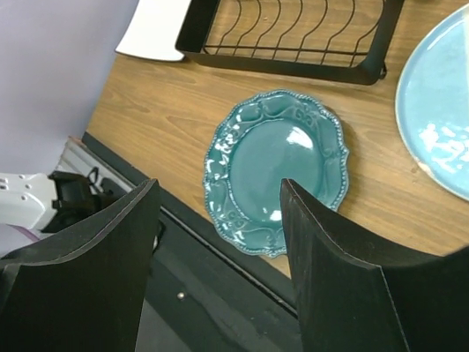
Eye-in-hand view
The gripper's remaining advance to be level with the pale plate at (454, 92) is 6.5 inches.
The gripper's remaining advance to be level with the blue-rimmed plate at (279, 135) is 8.1 inches.
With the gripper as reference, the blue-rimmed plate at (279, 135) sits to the right.
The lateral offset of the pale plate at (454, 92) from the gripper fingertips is 8.6 inches to the right.
